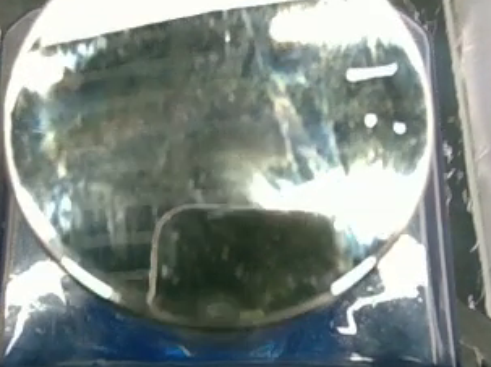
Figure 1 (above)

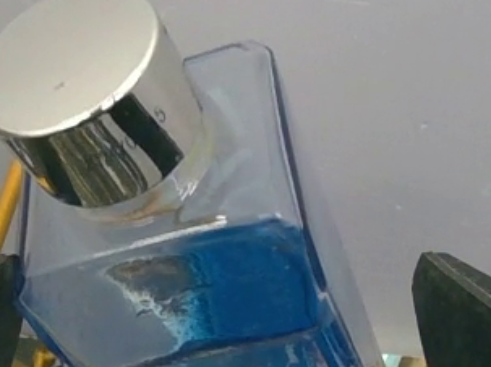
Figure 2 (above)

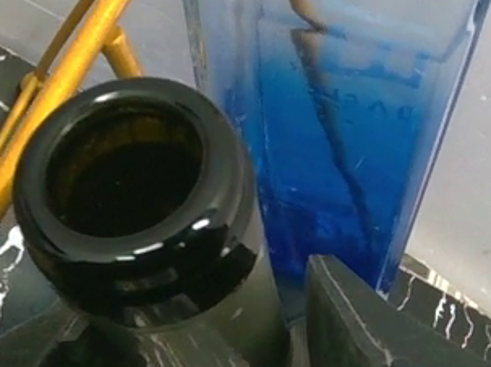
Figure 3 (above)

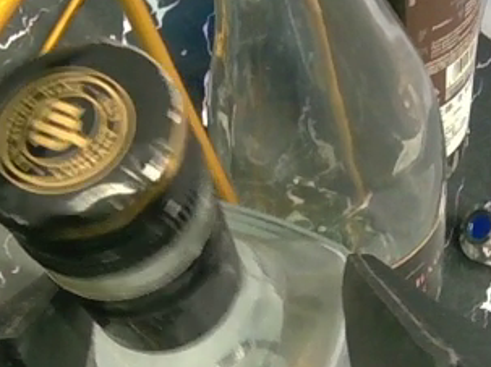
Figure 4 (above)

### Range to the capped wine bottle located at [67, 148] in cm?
The capped wine bottle located at [67, 148] sits about 8.6 centimetres away.

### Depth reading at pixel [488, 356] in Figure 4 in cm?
Depth: 8.8 centimetres.

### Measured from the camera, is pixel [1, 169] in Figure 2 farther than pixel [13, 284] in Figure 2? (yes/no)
Yes.

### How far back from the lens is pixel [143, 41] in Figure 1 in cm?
Depth: 8.1 centimetres.

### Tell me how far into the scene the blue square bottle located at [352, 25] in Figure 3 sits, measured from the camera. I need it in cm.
Approximately 13.2 centimetres.

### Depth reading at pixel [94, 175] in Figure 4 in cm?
Roughly 8.4 centimetres from the viewpoint.

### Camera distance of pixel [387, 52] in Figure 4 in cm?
20.3 centimetres, roughly.

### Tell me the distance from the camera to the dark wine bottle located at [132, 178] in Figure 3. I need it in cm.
That's 10.3 centimetres.

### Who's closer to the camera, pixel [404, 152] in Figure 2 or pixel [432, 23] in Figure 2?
Pixel [432, 23] in Figure 2 is the nearer one.

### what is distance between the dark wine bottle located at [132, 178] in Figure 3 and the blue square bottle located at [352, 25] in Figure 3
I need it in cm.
It's about 5.5 centimetres.

